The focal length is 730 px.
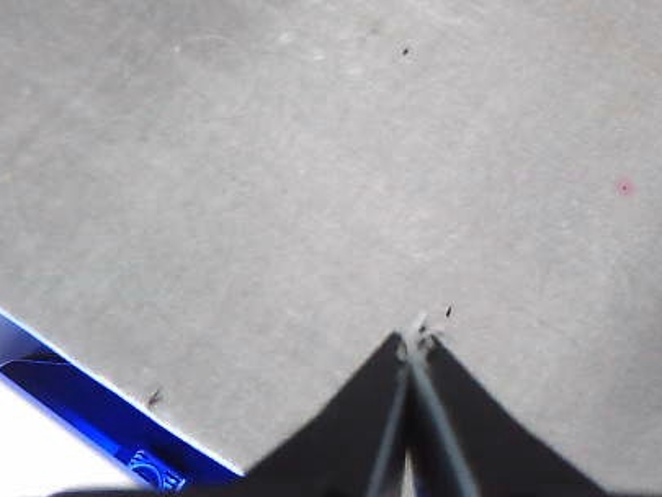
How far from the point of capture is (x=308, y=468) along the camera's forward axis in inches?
3.32

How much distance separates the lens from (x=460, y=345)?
40.5 cm

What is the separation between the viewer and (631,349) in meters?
0.40

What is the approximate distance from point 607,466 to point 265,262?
0.708 feet

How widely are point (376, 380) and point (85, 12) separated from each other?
41.9 cm

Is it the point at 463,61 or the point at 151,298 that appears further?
the point at 463,61

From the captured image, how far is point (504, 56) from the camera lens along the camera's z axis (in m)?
0.45

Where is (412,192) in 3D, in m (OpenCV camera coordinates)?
(0.048, -0.033, 0.428)

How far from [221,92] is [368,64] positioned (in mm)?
90

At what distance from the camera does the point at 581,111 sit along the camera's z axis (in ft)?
1.43

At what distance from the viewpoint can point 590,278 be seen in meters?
0.41

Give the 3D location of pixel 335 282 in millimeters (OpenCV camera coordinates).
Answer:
(3, 19, 417)

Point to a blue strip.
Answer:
(64, 381)

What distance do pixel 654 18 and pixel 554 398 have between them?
252 millimetres

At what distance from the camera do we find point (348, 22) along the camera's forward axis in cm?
45.7

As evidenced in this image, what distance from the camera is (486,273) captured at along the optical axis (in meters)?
0.41

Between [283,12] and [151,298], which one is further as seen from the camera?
[283,12]

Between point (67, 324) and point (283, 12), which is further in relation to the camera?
point (283, 12)
